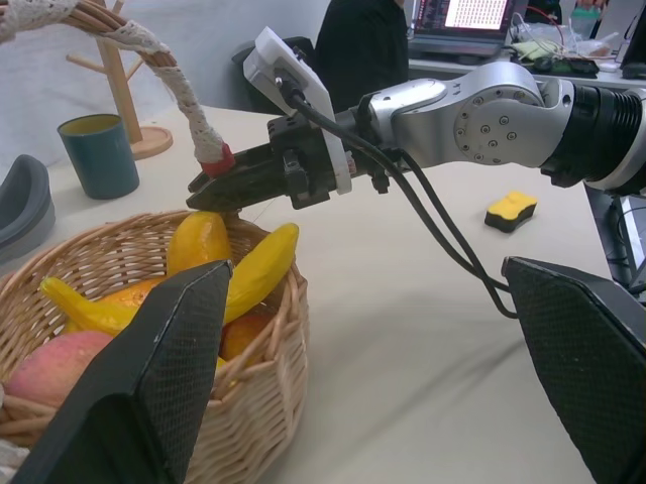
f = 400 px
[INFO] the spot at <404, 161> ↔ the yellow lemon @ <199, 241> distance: 15.0 cm.
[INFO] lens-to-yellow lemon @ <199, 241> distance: 27.3 cm.
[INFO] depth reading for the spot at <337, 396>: 29.3 cm.
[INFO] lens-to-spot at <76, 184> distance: 57.0 cm.
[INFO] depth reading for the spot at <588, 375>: 7.1 cm.
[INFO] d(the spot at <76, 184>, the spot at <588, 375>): 65.4 cm.
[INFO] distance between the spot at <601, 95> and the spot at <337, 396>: 26.9 cm.
